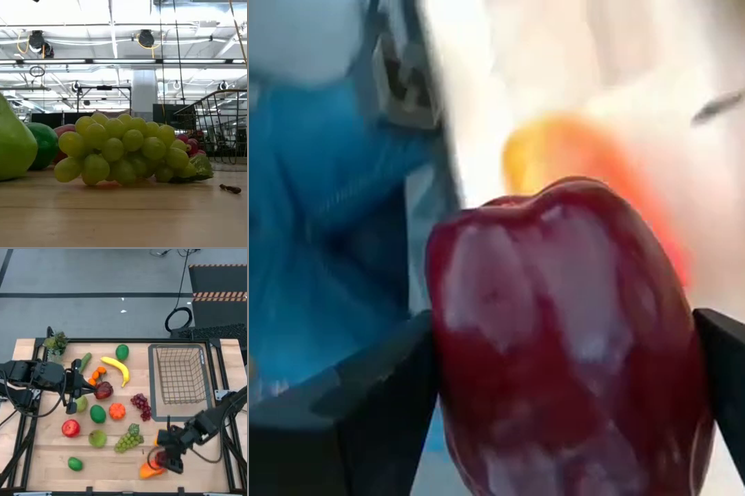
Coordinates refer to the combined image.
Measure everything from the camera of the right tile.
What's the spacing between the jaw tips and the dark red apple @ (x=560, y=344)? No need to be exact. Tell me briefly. My estimate: 27 millimeters.
